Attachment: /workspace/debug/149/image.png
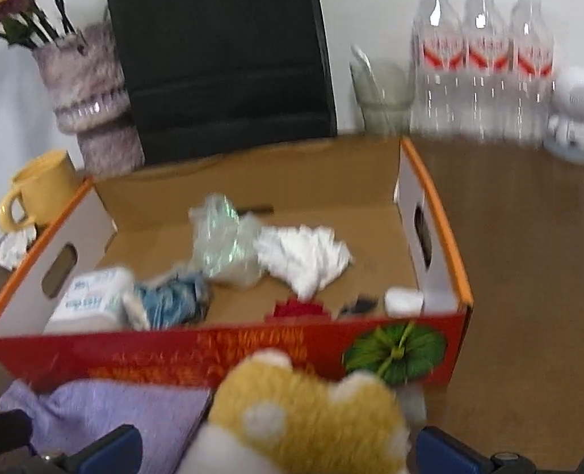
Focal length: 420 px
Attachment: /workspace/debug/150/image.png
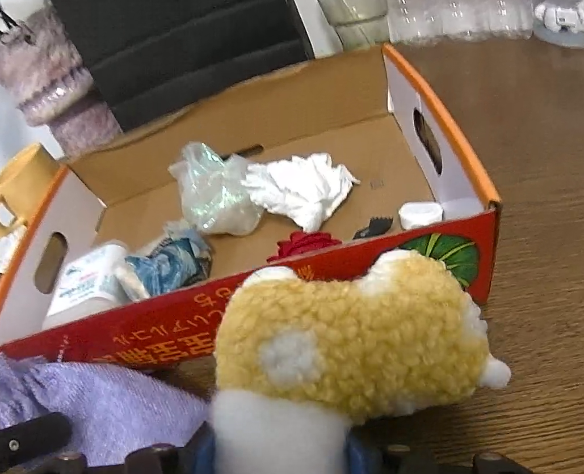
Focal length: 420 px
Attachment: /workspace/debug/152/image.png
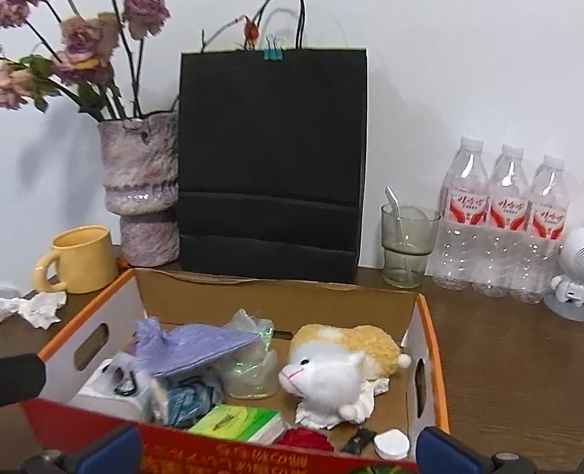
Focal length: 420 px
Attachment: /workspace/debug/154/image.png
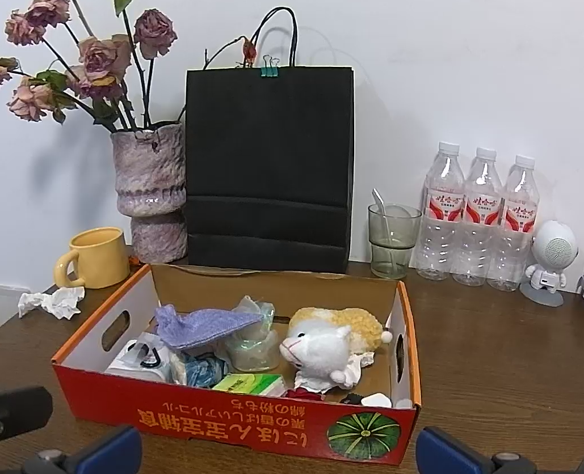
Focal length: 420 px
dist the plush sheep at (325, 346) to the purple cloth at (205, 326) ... 0.120 m
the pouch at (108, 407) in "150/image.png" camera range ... 0.183 m
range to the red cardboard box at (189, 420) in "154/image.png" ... 0.329 m
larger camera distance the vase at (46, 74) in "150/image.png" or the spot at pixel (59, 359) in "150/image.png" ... the vase at (46, 74) in "150/image.png"
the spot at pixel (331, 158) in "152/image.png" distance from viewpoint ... 0.524 m
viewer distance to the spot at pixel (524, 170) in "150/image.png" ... 0.285 m
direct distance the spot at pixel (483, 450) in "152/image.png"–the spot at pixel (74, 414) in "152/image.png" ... 0.339 m
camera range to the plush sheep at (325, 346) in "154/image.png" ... 0.368 m
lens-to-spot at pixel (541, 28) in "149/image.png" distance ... 0.437 m
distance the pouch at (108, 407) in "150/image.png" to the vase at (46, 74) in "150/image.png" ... 0.471 m
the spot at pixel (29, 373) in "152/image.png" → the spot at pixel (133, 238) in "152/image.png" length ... 0.525 m
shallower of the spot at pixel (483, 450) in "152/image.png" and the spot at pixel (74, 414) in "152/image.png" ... the spot at pixel (74, 414) in "152/image.png"
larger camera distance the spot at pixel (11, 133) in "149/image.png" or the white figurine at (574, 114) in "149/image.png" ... the spot at pixel (11, 133) in "149/image.png"
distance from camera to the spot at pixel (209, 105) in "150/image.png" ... 0.366 m
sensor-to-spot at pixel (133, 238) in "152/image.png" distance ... 0.641 m
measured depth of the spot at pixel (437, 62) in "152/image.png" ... 0.553 m
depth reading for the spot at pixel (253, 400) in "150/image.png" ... 0.114 m
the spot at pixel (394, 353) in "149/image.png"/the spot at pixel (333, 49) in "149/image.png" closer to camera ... the spot at pixel (394, 353) in "149/image.png"
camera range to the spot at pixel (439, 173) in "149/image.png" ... 0.479 m
